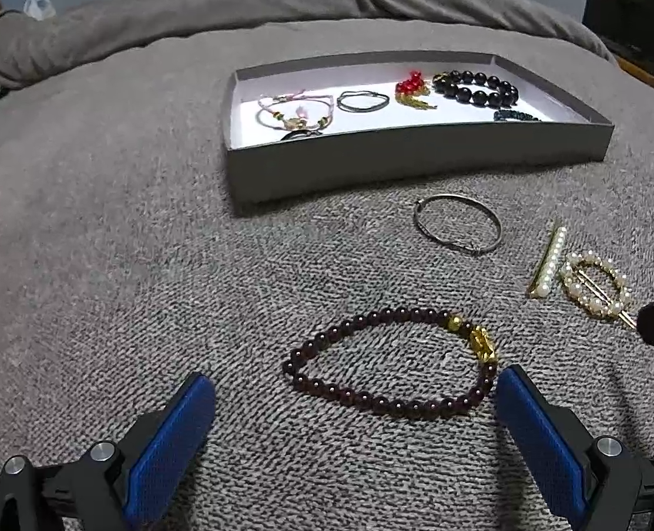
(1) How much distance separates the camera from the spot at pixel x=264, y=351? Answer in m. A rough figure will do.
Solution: 0.13m
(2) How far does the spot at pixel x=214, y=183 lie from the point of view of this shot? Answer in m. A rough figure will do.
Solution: 0.22m
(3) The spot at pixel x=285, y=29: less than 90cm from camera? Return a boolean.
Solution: true
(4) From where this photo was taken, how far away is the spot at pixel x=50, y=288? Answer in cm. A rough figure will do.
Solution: 16cm
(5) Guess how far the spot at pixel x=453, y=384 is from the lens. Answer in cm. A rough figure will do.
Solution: 12cm
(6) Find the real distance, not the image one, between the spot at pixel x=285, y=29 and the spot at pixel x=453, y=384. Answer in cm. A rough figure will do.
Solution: 69cm
